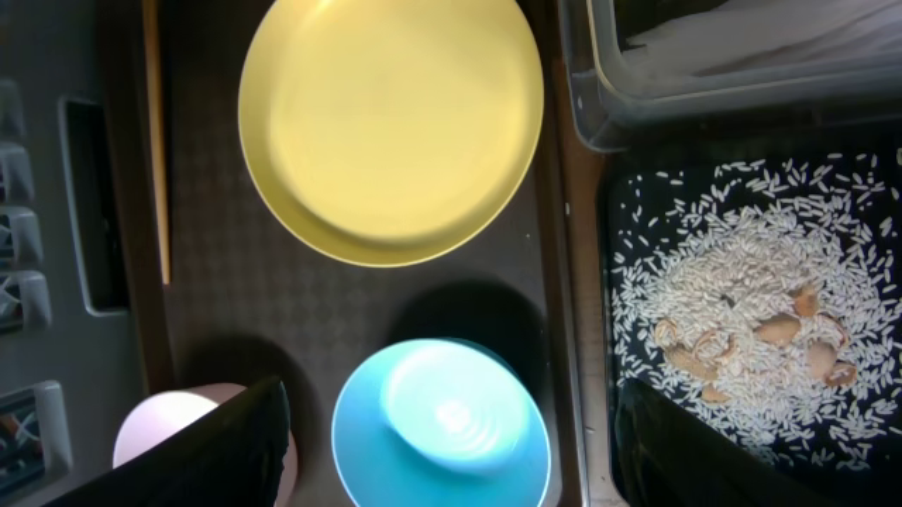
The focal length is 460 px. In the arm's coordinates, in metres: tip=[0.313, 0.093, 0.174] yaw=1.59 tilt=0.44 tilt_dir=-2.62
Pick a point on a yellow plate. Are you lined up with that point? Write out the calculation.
Yellow plate: at (389, 96)
Where the gripper would land: (517, 296)
Offset right in the picture ≈ -0.078 m
Offset up in the picture ≈ 0.122 m
Picture right, in the arm's axes = (cos(yaw), sin(yaw)) = (cos(1.59), sin(1.59)) = (-0.019, 1.000)
Picture up, in the arm's axes = (-sin(yaw), cos(yaw)) = (-1.000, -0.019)
Move = offset right * picture right + offset up * picture up = -0.078 * (-0.019, 1.000) + 0.122 * (-1.000, -0.019) = (-0.121, -0.080) m
Target = tip + move = (0.313, 0.093) + (-0.121, -0.080) = (0.192, 0.013) m
Distance to move = sqrt((-0.121)^2 + (-0.080)^2) = 0.145 m
Lined up (within 0.02 m)? 0.145 >= 0.02, so no
